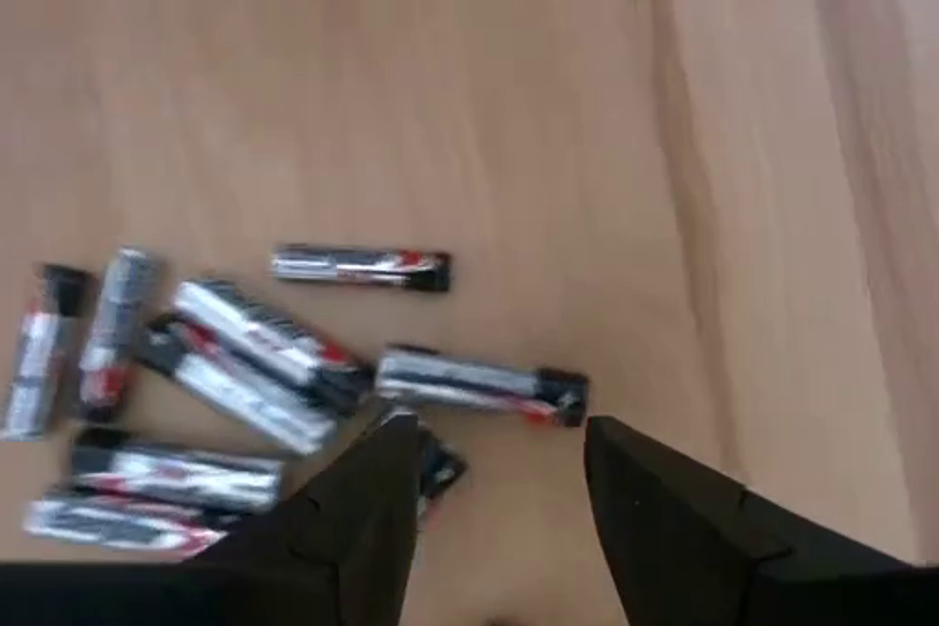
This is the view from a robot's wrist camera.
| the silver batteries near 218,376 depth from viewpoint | 13.7cm |
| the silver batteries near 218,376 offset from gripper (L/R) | 6.6cm to the left |
